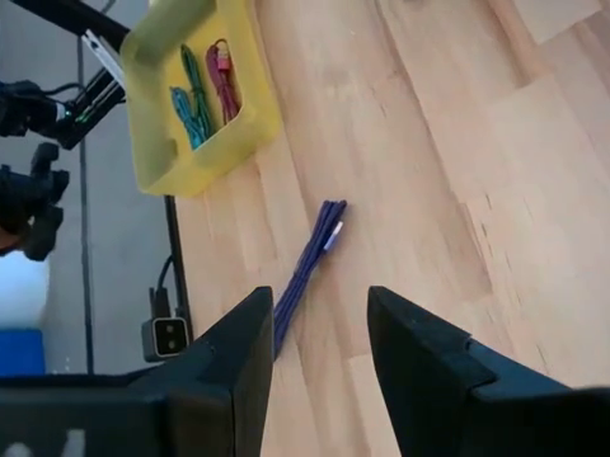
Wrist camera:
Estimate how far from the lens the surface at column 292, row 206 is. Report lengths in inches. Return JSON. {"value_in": 17.0}
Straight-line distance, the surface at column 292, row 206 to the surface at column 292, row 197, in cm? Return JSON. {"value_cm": 1.0}
